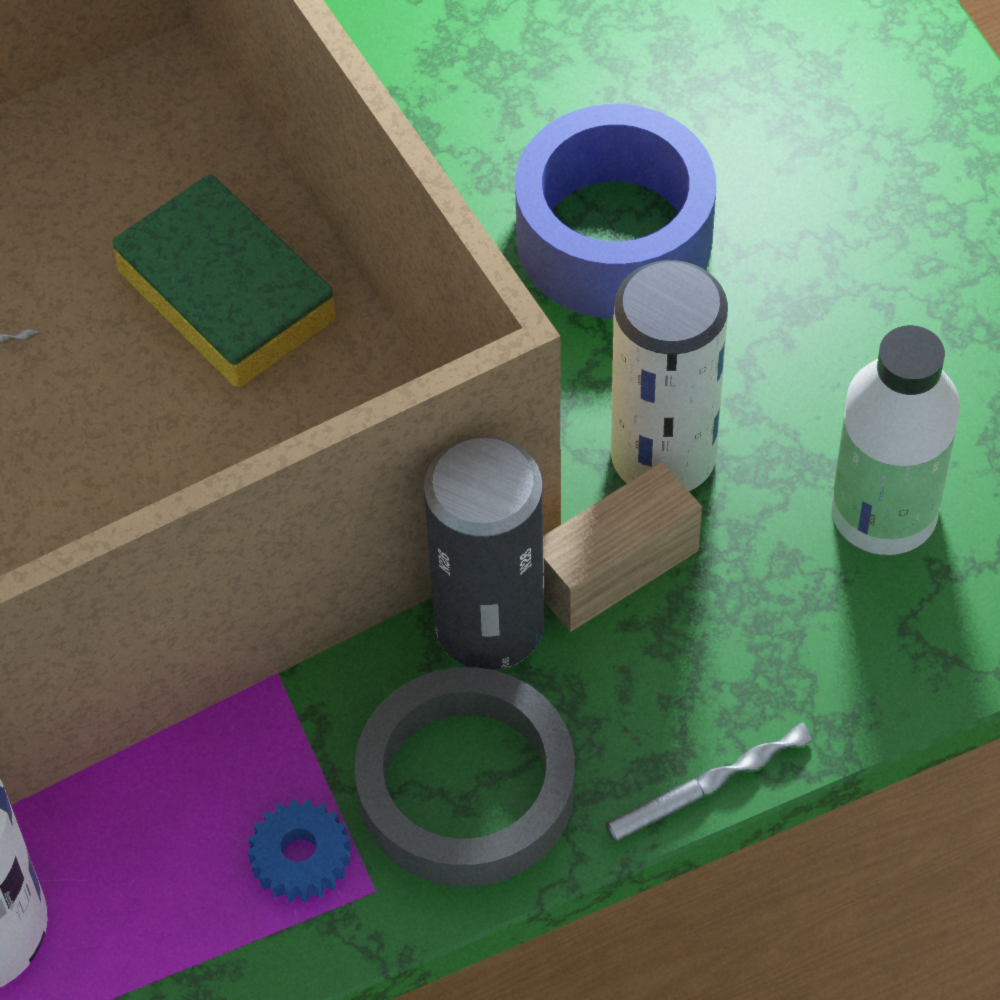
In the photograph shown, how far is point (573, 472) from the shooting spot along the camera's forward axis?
1477 mm

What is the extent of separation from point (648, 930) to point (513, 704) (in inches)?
26.70

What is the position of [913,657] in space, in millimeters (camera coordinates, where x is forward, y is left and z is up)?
(1418, -199, -76)

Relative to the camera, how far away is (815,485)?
147.0cm

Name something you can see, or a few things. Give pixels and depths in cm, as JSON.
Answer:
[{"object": "sponge", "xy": [224, 280], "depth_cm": 150.7}, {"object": "can", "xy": [668, 371], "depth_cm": 136.9}]

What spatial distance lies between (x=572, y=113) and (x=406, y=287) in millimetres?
144

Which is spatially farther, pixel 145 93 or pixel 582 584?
pixel 145 93

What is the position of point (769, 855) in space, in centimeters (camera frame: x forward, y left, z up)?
(205.0, -18.8, -24.7)

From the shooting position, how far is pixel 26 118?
1.600m

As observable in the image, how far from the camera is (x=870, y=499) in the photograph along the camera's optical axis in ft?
4.626

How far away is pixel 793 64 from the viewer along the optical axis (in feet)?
5.292

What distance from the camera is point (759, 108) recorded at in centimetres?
159.7

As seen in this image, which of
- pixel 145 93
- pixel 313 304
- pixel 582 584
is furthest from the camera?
pixel 145 93

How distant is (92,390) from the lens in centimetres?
150.5

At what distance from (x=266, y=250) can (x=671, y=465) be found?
0.245m

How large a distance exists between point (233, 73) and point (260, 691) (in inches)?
14.71

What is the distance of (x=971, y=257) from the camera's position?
60.71 inches

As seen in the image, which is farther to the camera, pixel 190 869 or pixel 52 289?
pixel 52 289
